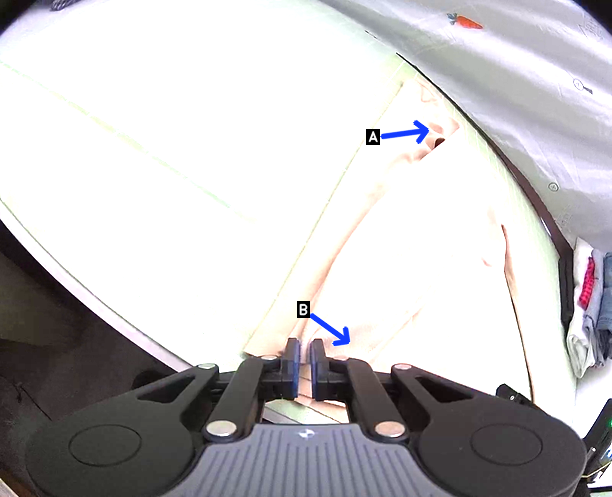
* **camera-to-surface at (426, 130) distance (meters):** 0.308
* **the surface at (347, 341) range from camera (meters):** 0.174
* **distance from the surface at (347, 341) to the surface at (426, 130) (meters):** 0.297
